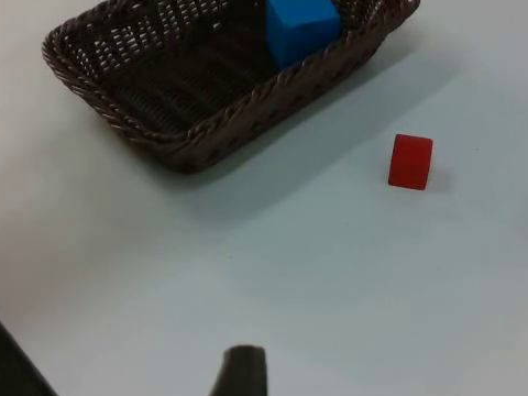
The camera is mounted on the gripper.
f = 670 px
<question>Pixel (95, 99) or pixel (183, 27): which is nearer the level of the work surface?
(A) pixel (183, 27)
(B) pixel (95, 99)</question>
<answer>A</answer>
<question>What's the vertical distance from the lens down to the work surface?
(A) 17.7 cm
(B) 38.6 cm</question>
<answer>B</answer>
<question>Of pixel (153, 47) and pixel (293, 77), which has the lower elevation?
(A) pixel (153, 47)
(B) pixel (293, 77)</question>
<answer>A</answer>
